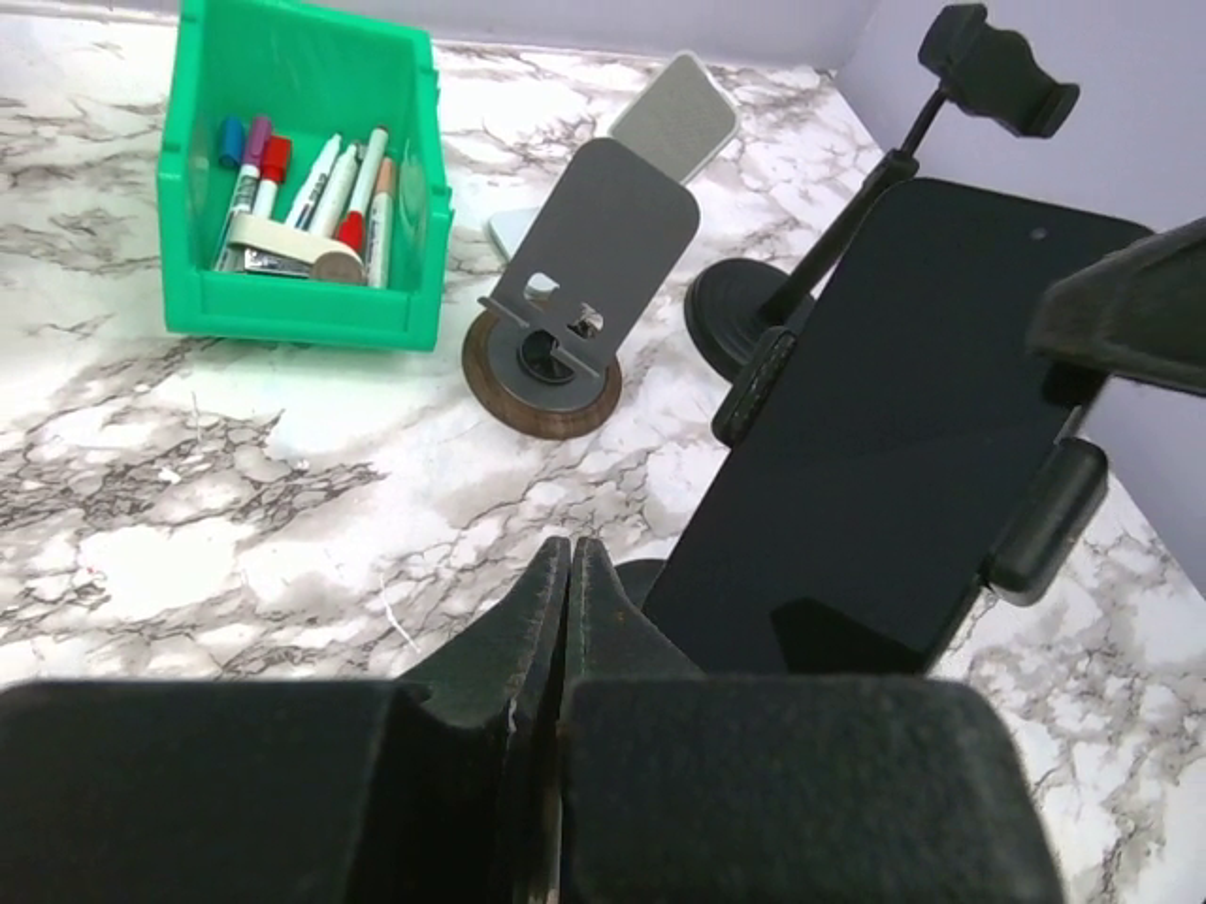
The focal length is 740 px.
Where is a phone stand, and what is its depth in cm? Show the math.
Position in the image: (613, 226)
Edges: (514, 429), (638, 156)
Span in the image = sqrt((638 - 514)**2 + (429 - 156)**2) = 300 px
Actual span ~ 15.1 cm
Depth = focal length * actual span / span in the image = 740 * 15.1 / 300 = 37.2 cm
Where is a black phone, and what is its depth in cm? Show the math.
Position in the image: (835, 545)
Edges: (785, 368), (1018, 503)
Span in the image = sqrt((1018 - 785)**2 + (503 - 368)**2) = 269 px
Actual span ~ 6.6 cm
Depth = focal length * actual span / span in the image = 740 * 6.6 / 269 = 18.2 cm
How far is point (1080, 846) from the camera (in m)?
0.407
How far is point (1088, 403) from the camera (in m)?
0.156
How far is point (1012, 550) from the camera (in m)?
0.154
